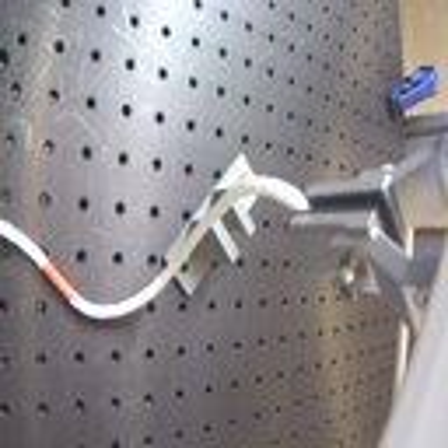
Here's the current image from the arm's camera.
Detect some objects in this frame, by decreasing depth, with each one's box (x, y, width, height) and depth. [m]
blue clamp: [392, 66, 46, 50]; 0.418 m
white plastic clip: [164, 154, 92, 144]; 0.248 m

